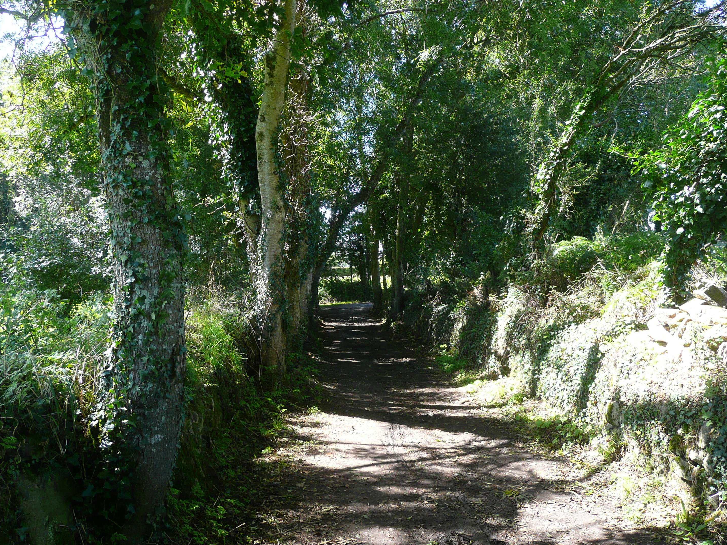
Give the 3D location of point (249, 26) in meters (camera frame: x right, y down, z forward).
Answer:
(-1.65, -3.54, 6.30)

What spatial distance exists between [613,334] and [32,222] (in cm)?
1632

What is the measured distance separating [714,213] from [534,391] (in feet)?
13.6

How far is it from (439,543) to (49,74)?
1016 cm

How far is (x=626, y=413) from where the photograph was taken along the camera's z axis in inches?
213

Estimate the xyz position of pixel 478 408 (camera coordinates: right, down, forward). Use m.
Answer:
(2.25, 2.67, 8.79)

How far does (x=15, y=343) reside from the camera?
351 centimetres

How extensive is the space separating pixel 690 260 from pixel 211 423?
6654 millimetres

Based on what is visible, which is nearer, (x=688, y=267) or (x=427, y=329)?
(x=688, y=267)

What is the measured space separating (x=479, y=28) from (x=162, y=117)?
1012cm

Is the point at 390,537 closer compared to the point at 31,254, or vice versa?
the point at 390,537

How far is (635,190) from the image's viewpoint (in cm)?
1564

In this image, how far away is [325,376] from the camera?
11579mm

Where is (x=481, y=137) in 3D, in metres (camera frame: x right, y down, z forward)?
(4.21, -4.85, 16.02)

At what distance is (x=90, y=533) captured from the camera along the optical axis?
324 centimetres

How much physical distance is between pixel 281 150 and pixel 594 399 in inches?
283

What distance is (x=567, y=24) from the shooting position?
37.0 feet

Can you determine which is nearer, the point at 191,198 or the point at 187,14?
the point at 187,14

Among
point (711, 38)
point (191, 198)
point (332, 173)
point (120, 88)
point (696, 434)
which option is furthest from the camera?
point (332, 173)

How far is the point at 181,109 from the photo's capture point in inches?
391

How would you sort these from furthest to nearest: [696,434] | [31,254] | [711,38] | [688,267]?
1. [31,254]
2. [711,38]
3. [688,267]
4. [696,434]

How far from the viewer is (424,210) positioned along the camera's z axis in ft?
63.3

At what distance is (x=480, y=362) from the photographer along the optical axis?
11.3 meters
